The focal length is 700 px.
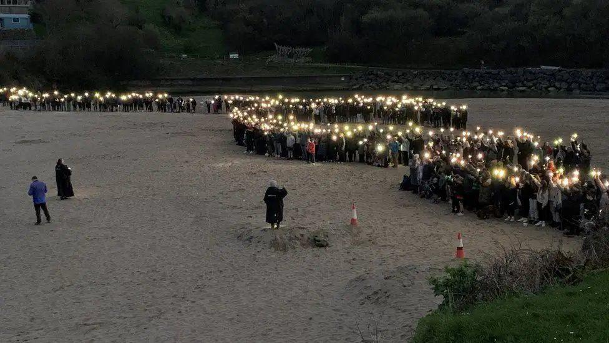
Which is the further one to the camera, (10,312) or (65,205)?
(65,205)

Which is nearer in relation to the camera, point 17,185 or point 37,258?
point 37,258

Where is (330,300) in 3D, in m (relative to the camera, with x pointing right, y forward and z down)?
(0.49, 13.09, 2.43)

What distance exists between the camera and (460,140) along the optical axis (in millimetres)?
25672

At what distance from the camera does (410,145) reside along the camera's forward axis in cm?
2712

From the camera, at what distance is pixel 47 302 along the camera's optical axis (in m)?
13.4

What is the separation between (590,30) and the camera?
74875mm

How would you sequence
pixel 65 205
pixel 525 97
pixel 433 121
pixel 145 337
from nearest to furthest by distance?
pixel 145 337
pixel 65 205
pixel 433 121
pixel 525 97

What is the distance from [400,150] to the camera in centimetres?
2705

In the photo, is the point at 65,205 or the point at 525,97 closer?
the point at 65,205

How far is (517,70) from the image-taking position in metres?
74.4

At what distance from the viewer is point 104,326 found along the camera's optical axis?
12.2m

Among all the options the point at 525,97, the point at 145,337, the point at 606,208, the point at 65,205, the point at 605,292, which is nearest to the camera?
the point at 605,292

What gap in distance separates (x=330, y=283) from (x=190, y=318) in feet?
9.97

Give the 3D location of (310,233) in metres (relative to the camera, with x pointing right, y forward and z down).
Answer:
(0.14, 17.03, 1.52)

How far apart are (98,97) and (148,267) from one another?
42996 millimetres

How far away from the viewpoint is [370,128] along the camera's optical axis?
31984 mm

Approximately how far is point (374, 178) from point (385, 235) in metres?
7.43

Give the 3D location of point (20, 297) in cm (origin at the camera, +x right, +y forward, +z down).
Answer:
(-559, 1372, 248)

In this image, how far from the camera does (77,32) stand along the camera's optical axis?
257 feet

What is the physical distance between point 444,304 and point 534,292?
53.6 inches

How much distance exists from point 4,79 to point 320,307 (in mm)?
64221

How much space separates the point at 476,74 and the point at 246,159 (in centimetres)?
5294
